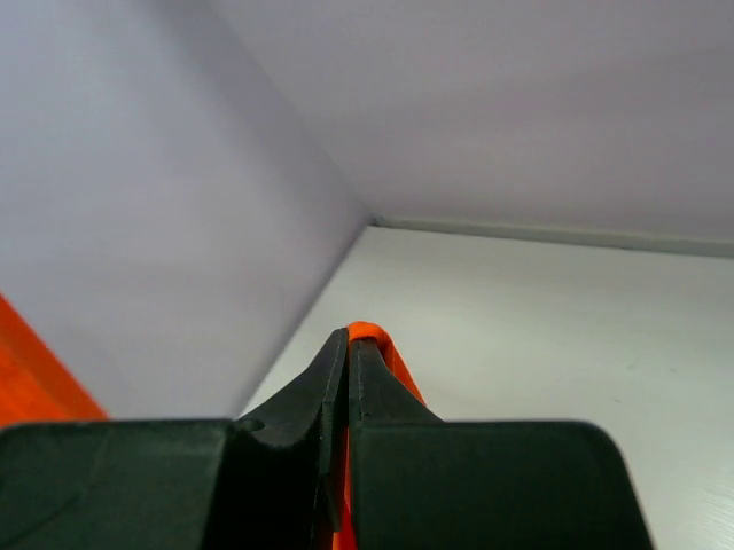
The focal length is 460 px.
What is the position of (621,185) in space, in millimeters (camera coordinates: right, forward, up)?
(365, 652, 136)

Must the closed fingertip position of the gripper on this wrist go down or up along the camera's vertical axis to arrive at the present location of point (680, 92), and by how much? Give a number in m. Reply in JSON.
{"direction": "up", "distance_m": 0.229}

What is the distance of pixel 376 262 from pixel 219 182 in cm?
36.1

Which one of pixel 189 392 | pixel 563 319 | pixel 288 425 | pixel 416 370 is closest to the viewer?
pixel 288 425

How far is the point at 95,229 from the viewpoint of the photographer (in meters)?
0.73

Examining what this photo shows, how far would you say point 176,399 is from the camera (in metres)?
0.86

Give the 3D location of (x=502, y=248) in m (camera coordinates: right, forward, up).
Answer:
(0.244, 0.827, 0.056)

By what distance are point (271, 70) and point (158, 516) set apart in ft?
3.12

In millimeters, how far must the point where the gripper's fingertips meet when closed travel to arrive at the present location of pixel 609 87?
554

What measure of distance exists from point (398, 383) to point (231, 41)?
36.20 inches

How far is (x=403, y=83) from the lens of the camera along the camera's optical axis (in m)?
0.72

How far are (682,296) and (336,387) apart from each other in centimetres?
66.8

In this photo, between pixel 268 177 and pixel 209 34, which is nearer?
pixel 209 34

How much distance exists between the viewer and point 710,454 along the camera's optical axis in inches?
19.22

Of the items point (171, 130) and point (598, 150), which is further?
point (171, 130)

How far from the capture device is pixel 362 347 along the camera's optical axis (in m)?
0.12

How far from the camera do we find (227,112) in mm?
861

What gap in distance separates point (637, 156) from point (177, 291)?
30.60 inches

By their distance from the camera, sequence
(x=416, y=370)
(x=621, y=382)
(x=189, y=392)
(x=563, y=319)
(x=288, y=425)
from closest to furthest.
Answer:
(x=288, y=425) → (x=621, y=382) → (x=563, y=319) → (x=416, y=370) → (x=189, y=392)

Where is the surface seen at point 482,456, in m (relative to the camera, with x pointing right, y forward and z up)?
(0.008, 0.032, -0.013)

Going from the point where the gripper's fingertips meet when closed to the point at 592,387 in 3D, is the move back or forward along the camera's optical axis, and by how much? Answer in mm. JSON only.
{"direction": "forward", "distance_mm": 446}

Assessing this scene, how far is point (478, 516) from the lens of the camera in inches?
1.17

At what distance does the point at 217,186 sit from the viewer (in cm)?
86.6

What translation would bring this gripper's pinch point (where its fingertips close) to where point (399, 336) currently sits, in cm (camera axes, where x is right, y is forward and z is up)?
(6.1, 67.9, -8.6)

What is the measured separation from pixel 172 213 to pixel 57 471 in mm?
861

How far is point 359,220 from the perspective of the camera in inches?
44.40

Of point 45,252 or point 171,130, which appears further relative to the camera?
point 171,130
